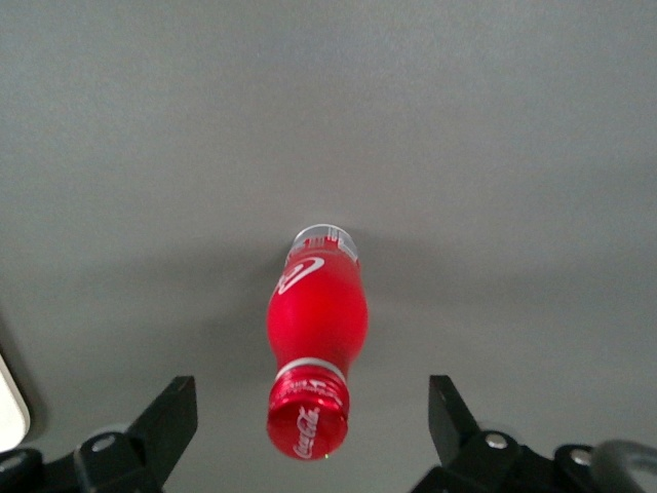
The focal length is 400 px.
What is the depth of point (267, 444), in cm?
34.7
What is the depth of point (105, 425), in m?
0.339
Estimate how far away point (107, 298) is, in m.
0.307
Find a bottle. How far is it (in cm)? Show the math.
Location: (318, 305)
Endpoints: (269, 342), (363, 342)
Span in the image = 363 - 269 = 94 px
True span ≈ 4.1 cm
Depth = focal length * true span / span in the image = 400 * 4.1 / 94 = 17.4 cm
